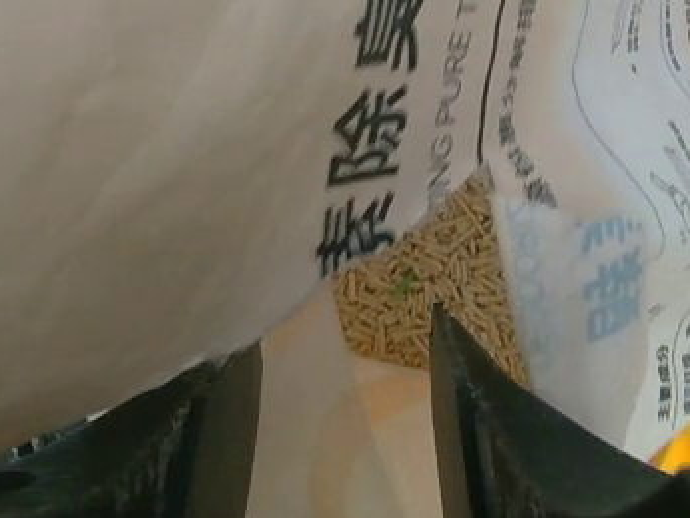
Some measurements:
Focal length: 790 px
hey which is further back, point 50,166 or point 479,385 Point 479,385.
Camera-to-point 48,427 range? 0.092 metres.
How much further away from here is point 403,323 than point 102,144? 0.134 metres.
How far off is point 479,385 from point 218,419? 0.035 metres.
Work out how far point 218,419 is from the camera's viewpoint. 0.108 metres.
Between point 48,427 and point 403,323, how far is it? 0.129 metres.
